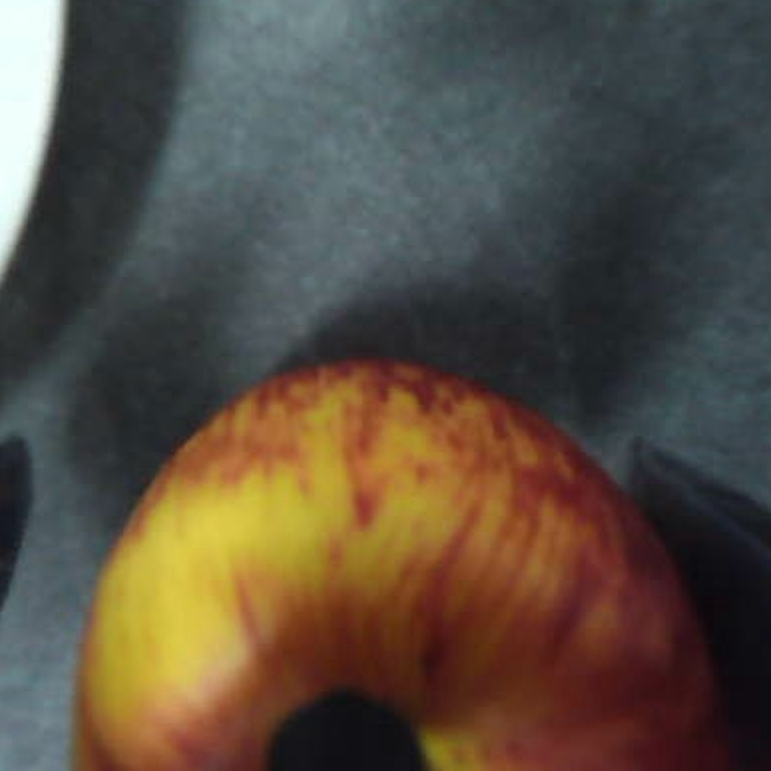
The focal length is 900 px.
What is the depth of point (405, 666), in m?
0.077
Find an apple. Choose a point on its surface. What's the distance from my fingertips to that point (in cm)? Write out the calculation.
Where the fingertips would meet: at (329, 463), depth: about 13.4 cm
Apple: at (379, 530), depth: about 8.0 cm
Ahead = object depth - fingertip depth = 8.0 - 13.4 = -5.4 cm
Right of the fingertips: about 0.4 cm
Down from the fingertips: about -0.4 cm
Total distance = sqrt(ahead^2 + right^2 + down^2) = sqrt((-5.4)^2 + 0.4^2 + (-0.4)^2) = 5.4 cm
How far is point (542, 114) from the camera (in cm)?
14.1
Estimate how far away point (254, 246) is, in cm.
14.1
